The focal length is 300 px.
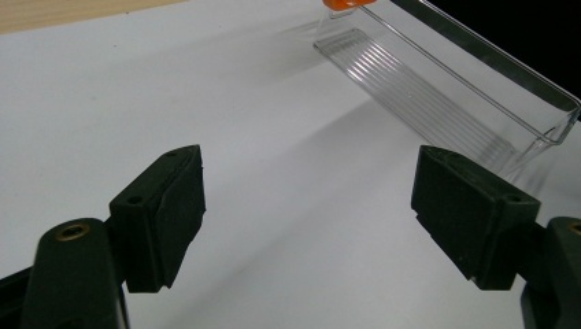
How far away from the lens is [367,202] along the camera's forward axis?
24.9 cm

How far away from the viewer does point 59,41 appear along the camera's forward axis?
27.7 cm

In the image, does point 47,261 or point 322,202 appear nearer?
point 47,261

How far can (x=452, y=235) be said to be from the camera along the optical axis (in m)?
0.086

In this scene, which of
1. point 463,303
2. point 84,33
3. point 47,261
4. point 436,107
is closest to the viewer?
point 47,261

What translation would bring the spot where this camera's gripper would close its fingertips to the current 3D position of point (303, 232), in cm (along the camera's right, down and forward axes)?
(0.0, 4.8, 10.9)

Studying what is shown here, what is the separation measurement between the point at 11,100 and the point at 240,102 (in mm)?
177

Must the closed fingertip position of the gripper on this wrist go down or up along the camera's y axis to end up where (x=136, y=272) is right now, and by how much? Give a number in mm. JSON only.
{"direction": "down", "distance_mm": 23}

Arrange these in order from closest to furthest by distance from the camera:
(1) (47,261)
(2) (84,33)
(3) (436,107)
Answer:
1. (1) (47,261)
2. (2) (84,33)
3. (3) (436,107)

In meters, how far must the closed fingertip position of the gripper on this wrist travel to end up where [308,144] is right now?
0.162

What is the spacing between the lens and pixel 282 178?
24.4 cm

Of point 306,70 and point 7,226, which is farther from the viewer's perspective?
point 306,70

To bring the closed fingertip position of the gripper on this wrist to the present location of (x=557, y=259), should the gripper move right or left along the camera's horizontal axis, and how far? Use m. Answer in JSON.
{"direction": "right", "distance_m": 0.045}

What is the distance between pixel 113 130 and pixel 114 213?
0.199 m

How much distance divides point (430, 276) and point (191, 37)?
0.325 meters

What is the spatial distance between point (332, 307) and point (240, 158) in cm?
13.1

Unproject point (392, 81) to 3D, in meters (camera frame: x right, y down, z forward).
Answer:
(0.123, -0.101, 0.358)

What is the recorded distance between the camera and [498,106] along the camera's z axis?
24.5 centimetres

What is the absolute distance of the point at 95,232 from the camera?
6.6 cm

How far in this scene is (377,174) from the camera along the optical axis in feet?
0.883

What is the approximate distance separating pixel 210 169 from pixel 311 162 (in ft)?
0.282

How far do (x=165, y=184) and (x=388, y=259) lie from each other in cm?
19.3

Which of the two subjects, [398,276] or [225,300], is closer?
[225,300]

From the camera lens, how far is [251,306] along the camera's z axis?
0.184 metres

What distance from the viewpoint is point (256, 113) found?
280mm

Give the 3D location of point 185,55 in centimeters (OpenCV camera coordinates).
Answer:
(-10.8, -11.2, 30.5)

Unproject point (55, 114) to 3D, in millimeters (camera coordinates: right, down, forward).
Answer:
(-184, -39, 230)
